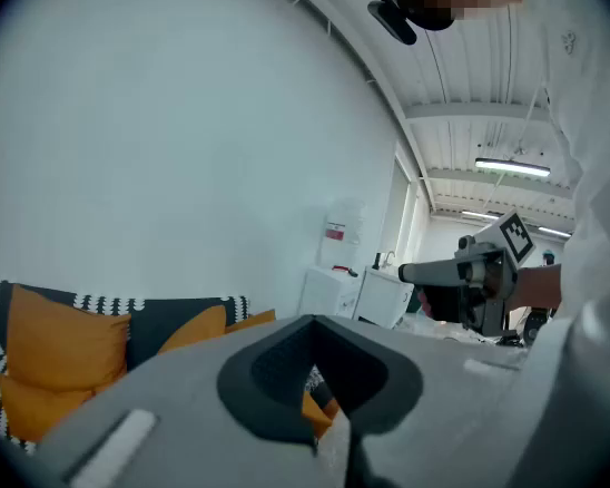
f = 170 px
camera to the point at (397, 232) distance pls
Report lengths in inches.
110.5 inches
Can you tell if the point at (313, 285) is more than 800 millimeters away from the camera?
yep
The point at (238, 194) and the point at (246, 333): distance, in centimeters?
77.7 centimeters
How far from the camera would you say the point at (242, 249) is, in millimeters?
831 millimeters
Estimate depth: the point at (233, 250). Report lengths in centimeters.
80.1 centimeters
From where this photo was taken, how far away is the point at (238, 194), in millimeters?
752 millimeters
